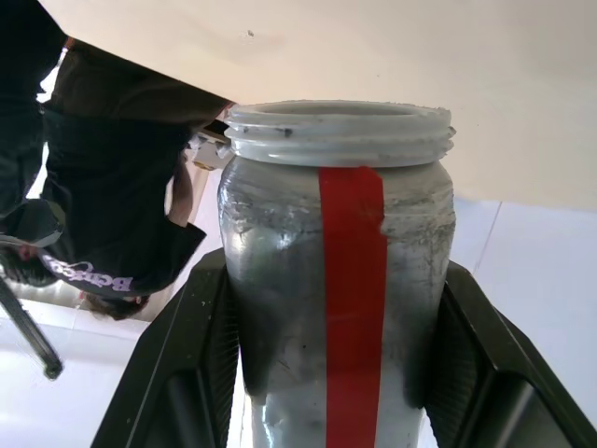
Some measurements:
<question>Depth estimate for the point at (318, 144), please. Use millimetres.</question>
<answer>60</answer>
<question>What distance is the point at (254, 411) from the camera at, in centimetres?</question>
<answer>8.2</answer>
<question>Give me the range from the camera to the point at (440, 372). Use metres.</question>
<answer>0.072</answer>
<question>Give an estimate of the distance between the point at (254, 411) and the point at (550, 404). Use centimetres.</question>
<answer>5.7</answer>
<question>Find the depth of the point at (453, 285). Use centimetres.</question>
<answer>7.2</answer>
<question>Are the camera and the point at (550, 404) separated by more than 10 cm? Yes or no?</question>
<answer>No</answer>
